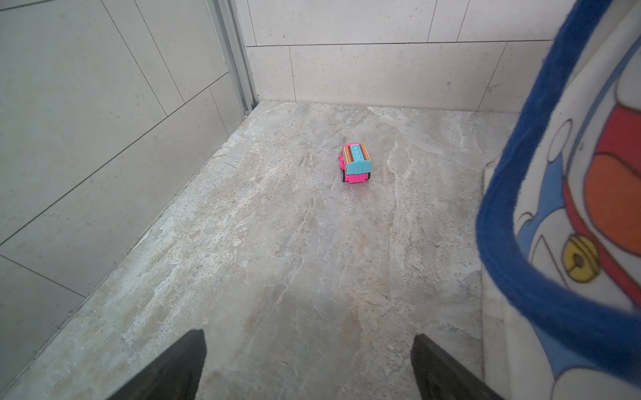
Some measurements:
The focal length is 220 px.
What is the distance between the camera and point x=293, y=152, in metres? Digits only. 0.300
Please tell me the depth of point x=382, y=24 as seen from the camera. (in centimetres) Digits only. 31.2
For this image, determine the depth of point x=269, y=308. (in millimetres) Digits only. 174
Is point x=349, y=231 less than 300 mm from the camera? Yes
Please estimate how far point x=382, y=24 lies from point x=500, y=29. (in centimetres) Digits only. 14.5
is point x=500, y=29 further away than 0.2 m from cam Yes
